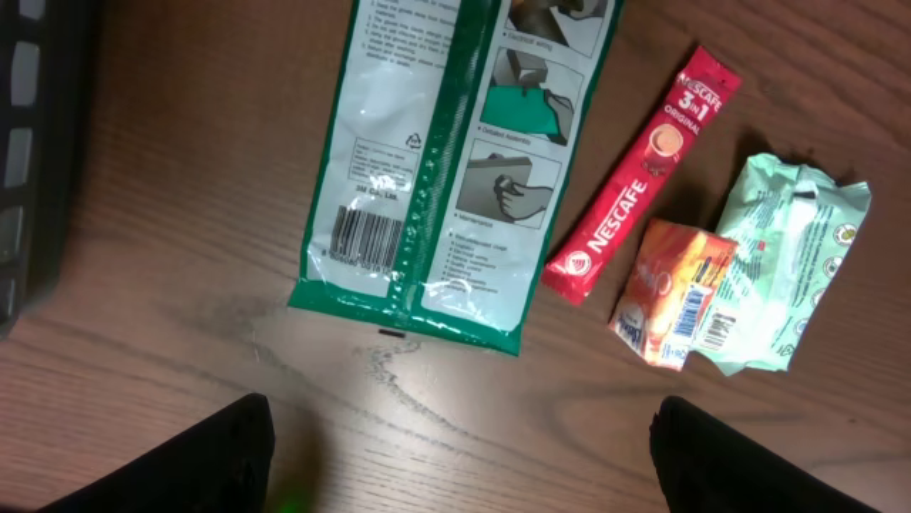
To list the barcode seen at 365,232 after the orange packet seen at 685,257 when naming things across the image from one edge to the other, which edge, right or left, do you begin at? Right.
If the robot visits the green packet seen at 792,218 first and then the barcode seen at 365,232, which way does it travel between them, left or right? Left.
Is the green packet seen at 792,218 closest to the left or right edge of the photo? Right.
